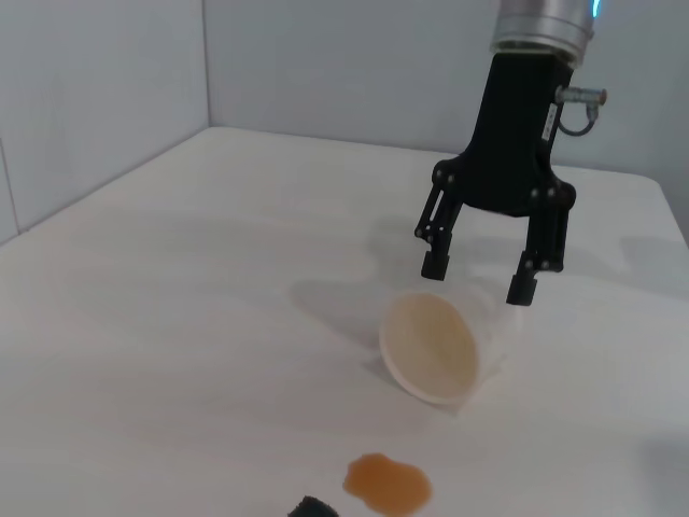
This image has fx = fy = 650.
Q: Need the farther of the tipped pale cup near <433, 347> and the spot at <643, 476> from the camera.
A: the tipped pale cup near <433, 347>
Q: How far from the camera would you say the spot at <160, 472> is? Round it. Don't use digits.
A: thirty-five centimetres
Q: Compute the depth of the spot at <101, 385> in camera coordinates. Round it. Don't use digits.
A: forty-one centimetres
Q: Tell me which of the spot at <381, 386> and the spot at <425, 31> sits nearer to the lens.
A: the spot at <381, 386>
Q: farther from camera: the spot at <536, 267> than the spot at <123, 190>? Return a boolean.
A: false
Q: For the log: distance between the tipped pale cup near <433, 347> and the spot at <536, 267>? Round it. Don't use digits.
A: eight centimetres
